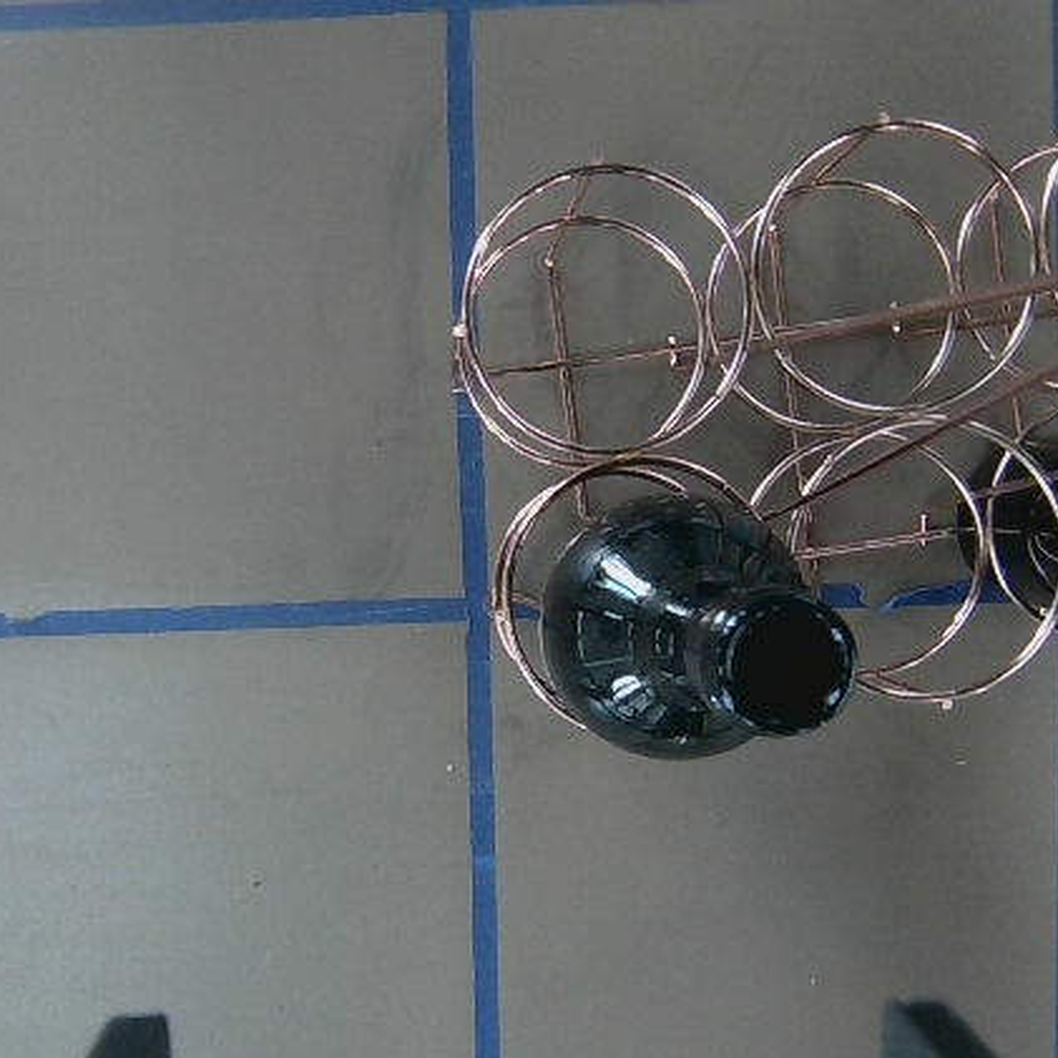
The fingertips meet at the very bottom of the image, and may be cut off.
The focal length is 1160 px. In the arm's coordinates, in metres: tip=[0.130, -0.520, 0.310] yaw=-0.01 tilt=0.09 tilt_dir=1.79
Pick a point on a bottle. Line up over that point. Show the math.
Bottle: at (687, 639)
Spot straight below the gripper: (481, 739)
Error right in the image ≈ 0.040 m
Error up in the image ≈ 0.049 m
Image right, in the arm's axes = (cos(yaw), sin(yaw)) = (cos(-0.01), sin(-0.01)) = (1.000, -0.010)
Image up, in the arm's axes = (-sin(yaw), cos(yaw)) = (0.010, 1.000)
Move = error right × image right + error up × image up = 0.040 × (1.000, -0.010) + 0.049 × (0.010, 1.000) = (0.040, 0.049) m
Goal = tip + move = (0.130, -0.520) + (0.040, 0.049) = (0.170, -0.471) m
Length of the move = √(0.040² + 0.049²) = 0.063 m
Lined up to begin with (within 0.02 m)? 0.063 ≥ 0.02, so no
